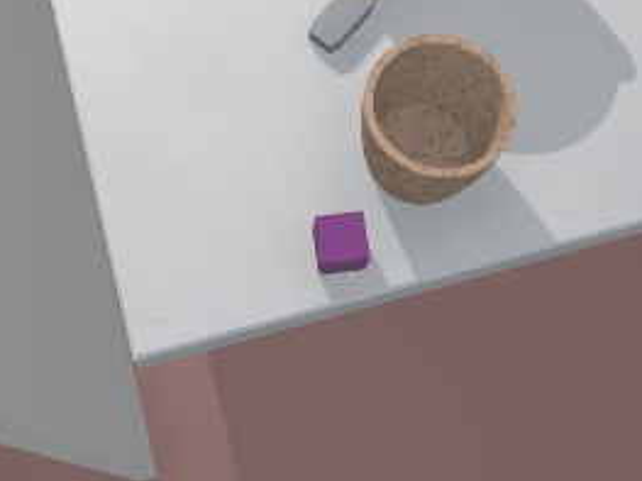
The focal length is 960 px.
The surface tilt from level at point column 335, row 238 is 0 degrees.
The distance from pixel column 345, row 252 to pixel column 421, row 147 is 3 inches.
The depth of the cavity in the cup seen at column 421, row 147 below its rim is 2 inches.
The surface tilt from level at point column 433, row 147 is 0 degrees.
